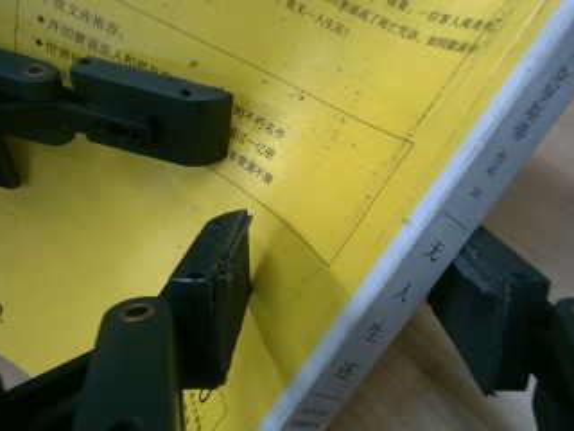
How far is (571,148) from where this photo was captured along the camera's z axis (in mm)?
148

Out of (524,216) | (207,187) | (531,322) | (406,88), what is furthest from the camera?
(524,216)

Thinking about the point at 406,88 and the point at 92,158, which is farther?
the point at 92,158

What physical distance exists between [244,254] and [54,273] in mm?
108

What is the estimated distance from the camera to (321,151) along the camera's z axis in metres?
0.102

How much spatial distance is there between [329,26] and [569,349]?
0.090m

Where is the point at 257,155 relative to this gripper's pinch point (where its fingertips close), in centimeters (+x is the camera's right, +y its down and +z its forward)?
(-2.3, -2.4, 0.0)

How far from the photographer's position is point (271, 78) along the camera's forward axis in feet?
0.354

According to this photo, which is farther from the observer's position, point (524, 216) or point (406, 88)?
point (524, 216)

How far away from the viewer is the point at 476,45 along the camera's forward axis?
8.6cm

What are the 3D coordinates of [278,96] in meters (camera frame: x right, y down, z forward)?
(-0.002, -0.033, 0.109)

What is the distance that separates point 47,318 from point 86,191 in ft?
0.205

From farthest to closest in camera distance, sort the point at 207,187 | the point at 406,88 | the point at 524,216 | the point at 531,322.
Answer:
the point at 524,216
the point at 207,187
the point at 406,88
the point at 531,322

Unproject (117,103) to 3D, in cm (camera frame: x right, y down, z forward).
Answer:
(-4.3, -2.9, 10.2)

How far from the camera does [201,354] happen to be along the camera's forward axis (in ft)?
0.223

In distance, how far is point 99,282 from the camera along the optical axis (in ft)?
0.493

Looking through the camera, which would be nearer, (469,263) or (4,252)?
(469,263)

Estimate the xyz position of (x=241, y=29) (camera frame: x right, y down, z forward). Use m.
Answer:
(-0.012, -0.051, 0.107)

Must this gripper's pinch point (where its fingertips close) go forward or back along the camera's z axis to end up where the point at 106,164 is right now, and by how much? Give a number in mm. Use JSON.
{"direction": "forward", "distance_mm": 22}

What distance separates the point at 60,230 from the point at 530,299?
0.154 meters

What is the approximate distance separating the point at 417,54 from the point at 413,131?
0.021 metres

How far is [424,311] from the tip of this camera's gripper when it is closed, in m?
0.053

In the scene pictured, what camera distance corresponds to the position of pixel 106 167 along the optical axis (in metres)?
0.134

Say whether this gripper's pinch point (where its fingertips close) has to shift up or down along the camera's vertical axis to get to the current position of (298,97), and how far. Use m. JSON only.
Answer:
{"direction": "up", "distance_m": 0.039}

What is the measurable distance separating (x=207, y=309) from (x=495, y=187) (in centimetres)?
6.3

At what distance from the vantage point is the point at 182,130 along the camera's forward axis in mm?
103

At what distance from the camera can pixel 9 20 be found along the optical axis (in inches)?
4.90
